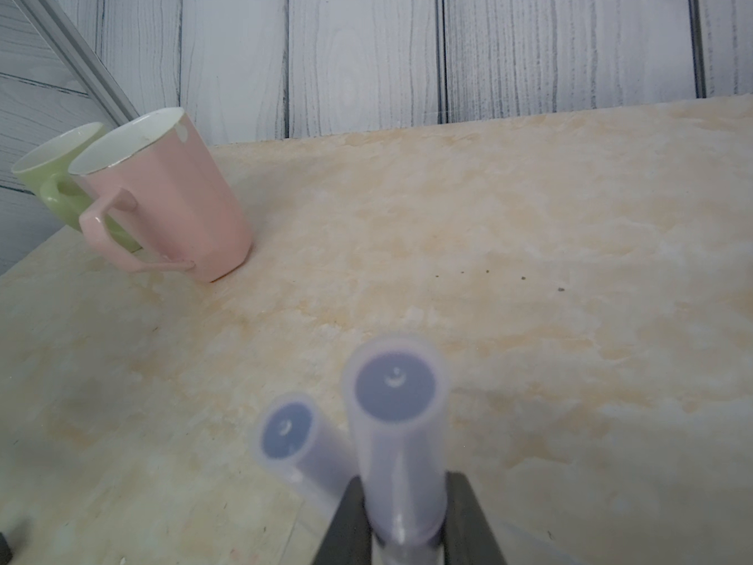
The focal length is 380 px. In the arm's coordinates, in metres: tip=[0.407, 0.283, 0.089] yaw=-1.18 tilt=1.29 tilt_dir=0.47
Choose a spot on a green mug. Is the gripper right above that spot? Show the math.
Green mug: at (38, 168)
Going straight down, the gripper lands at: (458, 557)
Offset right in the image ≈ -0.300 m
Offset up in the image ≈ 0.235 m
Image right, in the arm's axes = (cos(yaw), sin(yaw)) = (cos(-1.18), sin(-1.18)) = (0.381, -0.925)
Image up, in the arm's axes = (-sin(yaw), cos(yaw)) = (0.925, 0.381)
Move = offset right × image right + offset up × image up = -0.300 × (0.381, -0.925) + 0.235 × (0.925, 0.381) = (0.103, 0.367) m
Goal = tip + move = (0.407, 0.283) + (0.103, 0.367) = (0.510, 0.650) m
Distance to move = √(0.103² + 0.367²) = 0.381 m
Lined up (within 0.02 m)? 0.381 ≥ 0.02, so no
